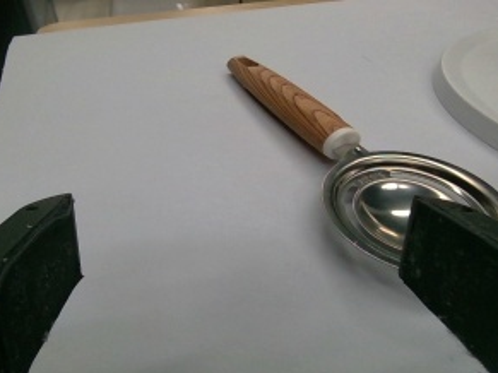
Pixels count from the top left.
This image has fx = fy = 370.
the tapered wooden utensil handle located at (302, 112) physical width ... 19 mm
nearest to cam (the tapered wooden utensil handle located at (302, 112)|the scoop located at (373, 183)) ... the scoop
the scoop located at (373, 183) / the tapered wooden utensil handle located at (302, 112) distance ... 58 mm
